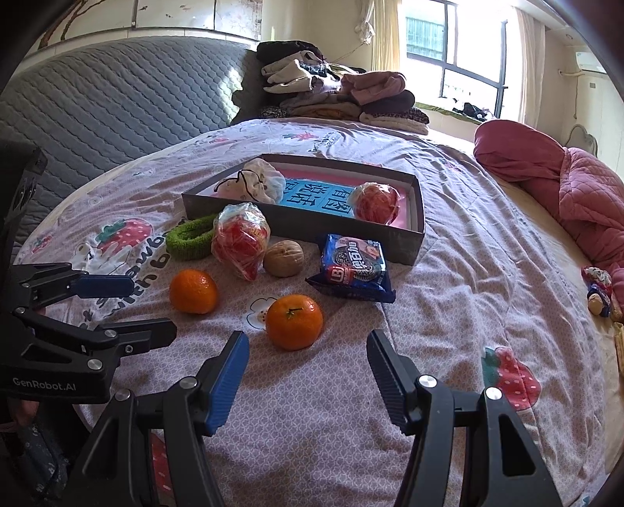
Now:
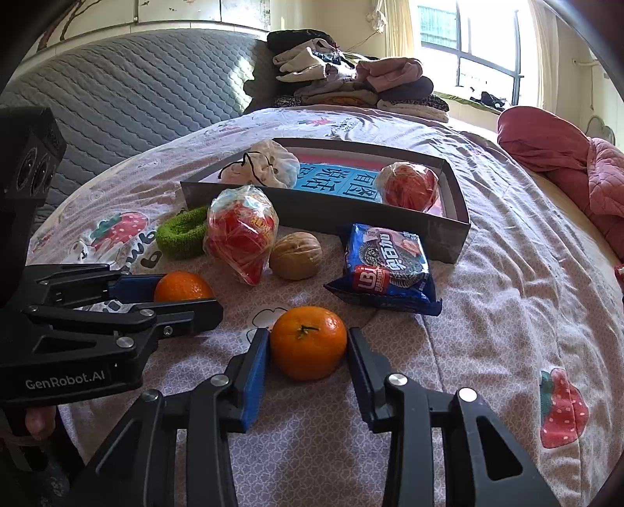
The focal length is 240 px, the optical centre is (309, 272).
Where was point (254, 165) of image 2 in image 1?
[247, 182]
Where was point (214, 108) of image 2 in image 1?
[203, 118]
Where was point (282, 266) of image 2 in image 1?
[273, 266]
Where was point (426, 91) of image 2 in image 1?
[408, 104]
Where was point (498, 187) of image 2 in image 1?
[465, 198]
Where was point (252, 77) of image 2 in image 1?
[240, 87]
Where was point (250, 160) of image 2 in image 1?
[244, 178]
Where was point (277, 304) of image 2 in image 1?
[270, 294]
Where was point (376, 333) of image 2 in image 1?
[344, 315]
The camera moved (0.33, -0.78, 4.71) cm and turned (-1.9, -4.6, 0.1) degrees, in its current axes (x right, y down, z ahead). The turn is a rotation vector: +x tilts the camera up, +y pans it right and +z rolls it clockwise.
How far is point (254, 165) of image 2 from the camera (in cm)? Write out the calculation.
Same point in image 1: (247, 182)
Lens distortion: too large to triangulate
Depth ≈ 23.6 cm
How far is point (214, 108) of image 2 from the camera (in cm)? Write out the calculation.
Same point in image 1: (203, 118)
Lens distortion: too large to triangulate
Depth ≈ 82.7 cm
